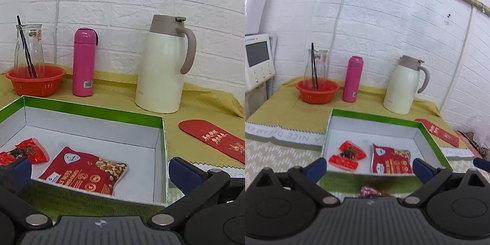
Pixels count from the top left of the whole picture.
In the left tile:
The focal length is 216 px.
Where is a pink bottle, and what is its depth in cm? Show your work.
Location: (83, 61)
Endpoints: (82, 97), (87, 27)
Span in pixels = sqrt((87 - 82)^2 + (97 - 27)^2) = 70 px
Physical span ≈ 20.4 cm
Distance from the camera = focal length * physical span / span in pixels = 216 * 20.4 / 70 = 62.9 cm
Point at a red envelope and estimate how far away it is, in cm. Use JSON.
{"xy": [221, 142], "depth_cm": 42.7}
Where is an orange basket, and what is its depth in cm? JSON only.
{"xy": [34, 82], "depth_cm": 56.5}
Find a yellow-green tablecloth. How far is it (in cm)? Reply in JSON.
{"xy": [209, 105], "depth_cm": 61.4}
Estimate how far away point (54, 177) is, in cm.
29.5
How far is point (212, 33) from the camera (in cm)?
57.2
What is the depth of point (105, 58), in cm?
68.1
